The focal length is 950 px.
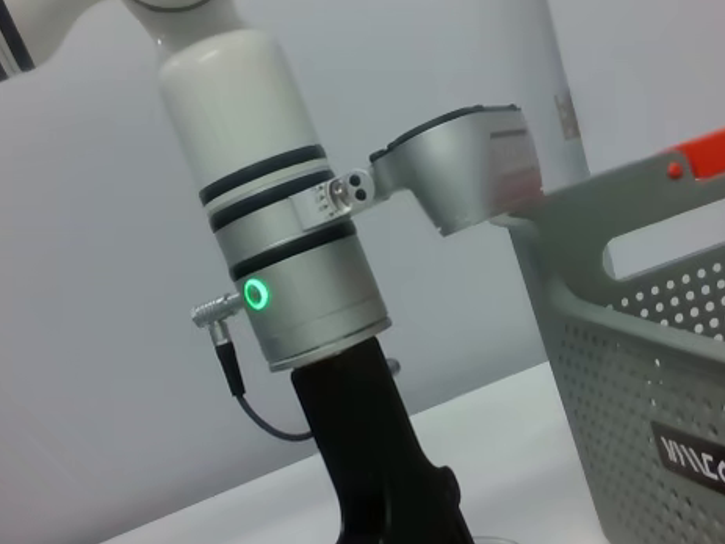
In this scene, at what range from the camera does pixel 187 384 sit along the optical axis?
32.47 inches

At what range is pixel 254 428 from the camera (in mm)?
848

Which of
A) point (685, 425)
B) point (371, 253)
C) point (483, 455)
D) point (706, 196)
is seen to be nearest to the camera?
point (685, 425)

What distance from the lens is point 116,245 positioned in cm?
78.9

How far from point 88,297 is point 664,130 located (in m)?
0.48

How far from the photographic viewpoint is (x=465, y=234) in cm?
86.7

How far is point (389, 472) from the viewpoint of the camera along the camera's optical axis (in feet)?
1.39

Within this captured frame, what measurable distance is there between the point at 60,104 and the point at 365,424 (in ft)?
1.53

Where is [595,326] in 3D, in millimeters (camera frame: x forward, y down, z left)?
(408, 23, -99)

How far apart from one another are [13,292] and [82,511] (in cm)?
19.9

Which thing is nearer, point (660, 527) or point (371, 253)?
point (660, 527)

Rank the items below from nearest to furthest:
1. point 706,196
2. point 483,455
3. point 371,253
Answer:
point 706,196, point 483,455, point 371,253

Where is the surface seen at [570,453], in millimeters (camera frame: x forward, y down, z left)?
(667, 126, -144)

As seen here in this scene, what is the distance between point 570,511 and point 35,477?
45.3 centimetres

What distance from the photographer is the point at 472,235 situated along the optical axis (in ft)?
2.85

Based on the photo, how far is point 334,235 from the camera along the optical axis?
0.42 meters

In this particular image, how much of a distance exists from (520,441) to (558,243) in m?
0.23

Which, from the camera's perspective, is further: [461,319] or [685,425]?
[461,319]

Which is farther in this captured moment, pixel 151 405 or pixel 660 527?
pixel 151 405

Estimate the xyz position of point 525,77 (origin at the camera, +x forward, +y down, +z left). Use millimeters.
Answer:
(845, -171, -143)

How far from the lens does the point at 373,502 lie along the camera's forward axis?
1.391 ft

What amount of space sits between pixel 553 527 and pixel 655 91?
343 mm

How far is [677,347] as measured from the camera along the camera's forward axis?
34.8 centimetres
